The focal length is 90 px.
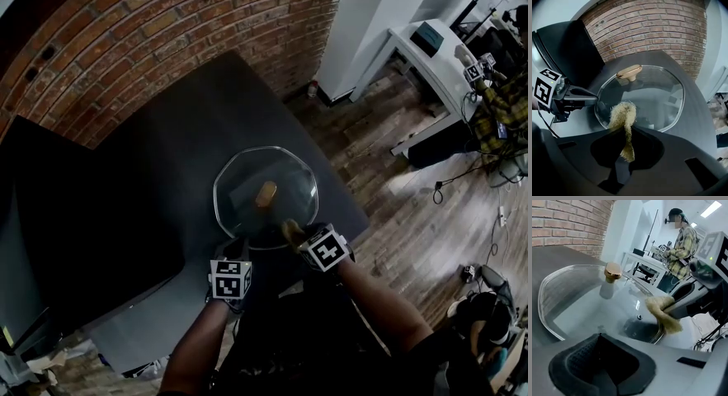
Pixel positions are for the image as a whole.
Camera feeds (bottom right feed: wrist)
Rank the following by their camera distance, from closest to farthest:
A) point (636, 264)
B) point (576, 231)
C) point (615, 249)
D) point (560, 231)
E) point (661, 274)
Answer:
point (560, 231) < point (576, 231) < point (615, 249) < point (661, 274) < point (636, 264)

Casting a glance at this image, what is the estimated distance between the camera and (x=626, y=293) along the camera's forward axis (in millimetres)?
252

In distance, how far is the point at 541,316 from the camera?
9.0 centimetres

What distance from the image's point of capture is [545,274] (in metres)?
0.160

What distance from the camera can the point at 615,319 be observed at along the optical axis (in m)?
0.163

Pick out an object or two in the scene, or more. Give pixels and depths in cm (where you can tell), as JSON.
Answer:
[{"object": "scrubber", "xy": [664, 311], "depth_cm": 18.4}, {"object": "lid", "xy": [580, 299], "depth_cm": 16.0}, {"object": "person", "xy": [681, 241]}, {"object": "knob", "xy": [612, 270], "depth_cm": 16.4}]

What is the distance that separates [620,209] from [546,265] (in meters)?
1.001

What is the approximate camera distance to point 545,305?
0.353 ft

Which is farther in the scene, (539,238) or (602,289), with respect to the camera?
(539,238)

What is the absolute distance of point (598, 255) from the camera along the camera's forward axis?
941mm

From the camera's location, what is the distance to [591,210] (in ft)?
1.606

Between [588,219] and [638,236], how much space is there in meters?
1.182

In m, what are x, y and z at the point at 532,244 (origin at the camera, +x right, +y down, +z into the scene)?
(-0.524, -0.312, 0.235)

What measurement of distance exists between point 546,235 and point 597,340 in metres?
0.653

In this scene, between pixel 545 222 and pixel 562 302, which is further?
pixel 545 222

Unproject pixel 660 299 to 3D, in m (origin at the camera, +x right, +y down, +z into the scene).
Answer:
(0.062, 0.004, 0.187)

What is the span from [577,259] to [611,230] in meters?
0.777

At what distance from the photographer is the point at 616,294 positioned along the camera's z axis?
0.227 meters
